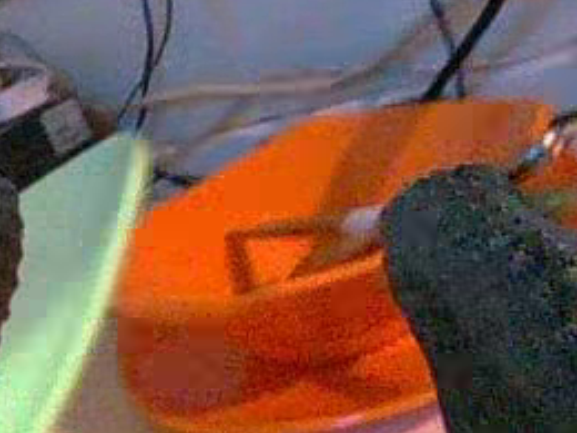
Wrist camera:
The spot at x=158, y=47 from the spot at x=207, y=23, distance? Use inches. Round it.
Approximately 2in
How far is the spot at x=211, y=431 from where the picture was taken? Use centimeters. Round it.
Approximately 33cm
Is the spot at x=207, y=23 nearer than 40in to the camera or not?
Yes
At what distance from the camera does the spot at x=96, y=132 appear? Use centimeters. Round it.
Approximately 67cm
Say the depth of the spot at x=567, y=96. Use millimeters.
Approximately 497mm
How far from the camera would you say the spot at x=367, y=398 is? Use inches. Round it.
Approximately 13in
